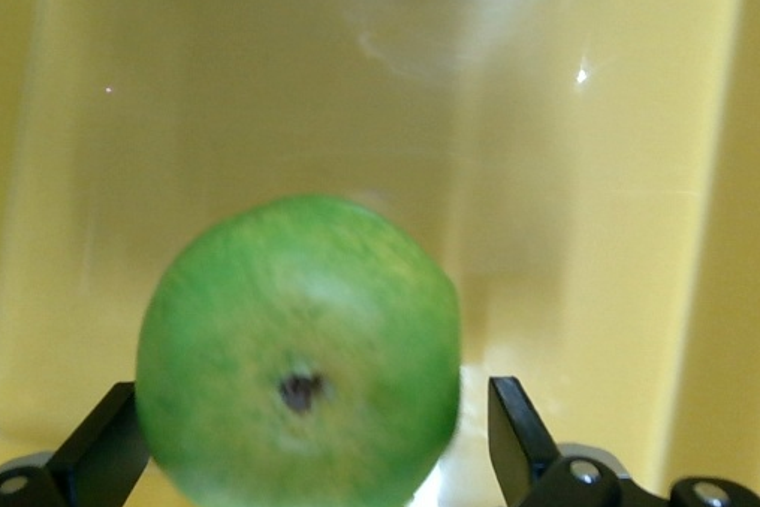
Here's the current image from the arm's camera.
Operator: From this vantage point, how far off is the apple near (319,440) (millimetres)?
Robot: 114 mm
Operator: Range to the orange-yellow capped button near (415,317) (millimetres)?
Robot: I don't see the orange-yellow capped button anywhere in the frame.
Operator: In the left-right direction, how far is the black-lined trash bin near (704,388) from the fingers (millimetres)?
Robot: I don't see the black-lined trash bin anywhere in the frame.
